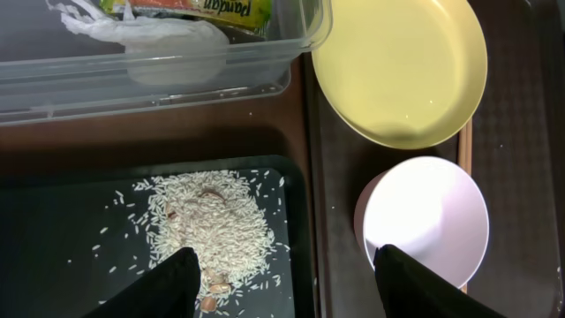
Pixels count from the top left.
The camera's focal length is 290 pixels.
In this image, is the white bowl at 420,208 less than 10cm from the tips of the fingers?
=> No.
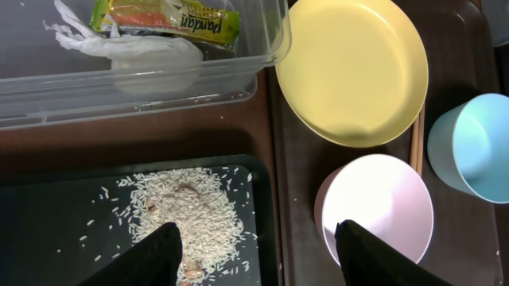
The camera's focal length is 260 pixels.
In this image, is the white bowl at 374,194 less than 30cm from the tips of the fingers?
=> Yes.
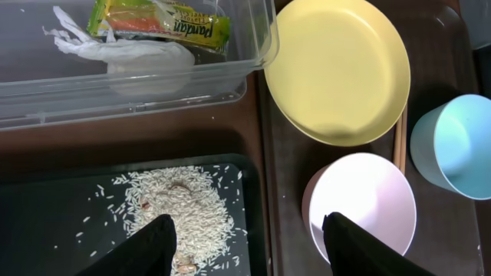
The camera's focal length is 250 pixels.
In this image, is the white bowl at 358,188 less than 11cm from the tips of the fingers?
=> No.
